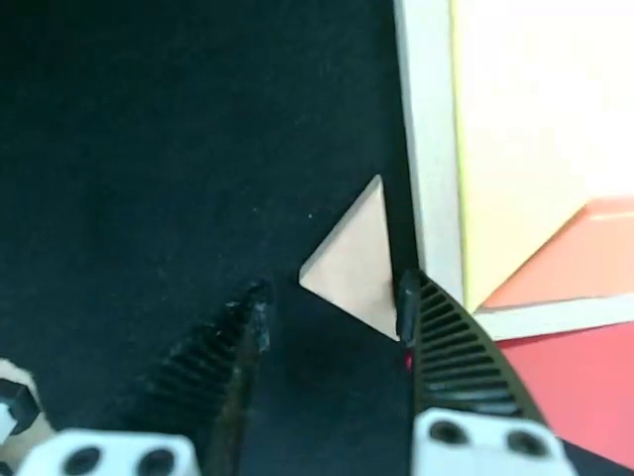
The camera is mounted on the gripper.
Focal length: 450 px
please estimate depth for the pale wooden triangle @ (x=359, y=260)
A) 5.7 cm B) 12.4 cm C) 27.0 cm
B
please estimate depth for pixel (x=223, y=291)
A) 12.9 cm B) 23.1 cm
A
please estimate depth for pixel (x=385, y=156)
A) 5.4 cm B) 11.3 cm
B
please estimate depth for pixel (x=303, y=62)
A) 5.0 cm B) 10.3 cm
B
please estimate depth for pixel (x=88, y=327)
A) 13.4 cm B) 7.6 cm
A
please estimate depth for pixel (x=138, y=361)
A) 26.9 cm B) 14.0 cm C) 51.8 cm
B
